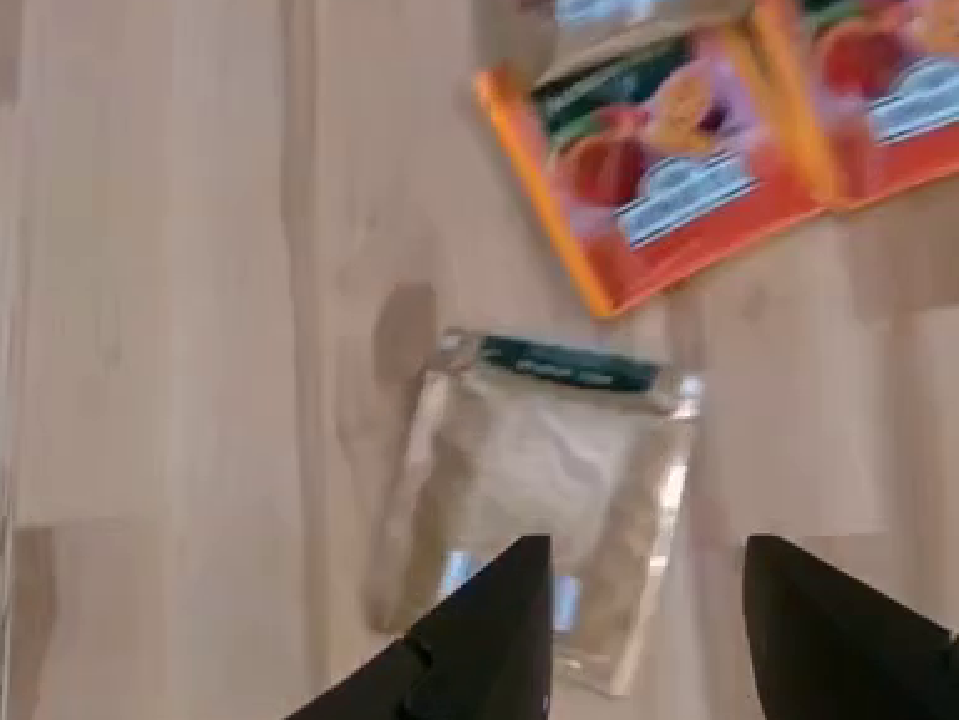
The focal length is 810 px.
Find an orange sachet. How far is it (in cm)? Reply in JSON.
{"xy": [922, 63], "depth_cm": 19.2}
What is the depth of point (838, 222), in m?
0.193
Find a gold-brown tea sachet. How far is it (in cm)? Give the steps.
Pixel: (551, 429)
Endpoints: (404, 465), (671, 539)
Apparent size = sqrt((671 - 404)**2 + (539 - 465)**2) = 277 px
Real size ~ 6.7 cm
Distance from the camera = focal length * real size / apparent size = 810 * 6.7 / 277 = 19.6 cm
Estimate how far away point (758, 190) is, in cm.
19.2
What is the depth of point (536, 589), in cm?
8.7
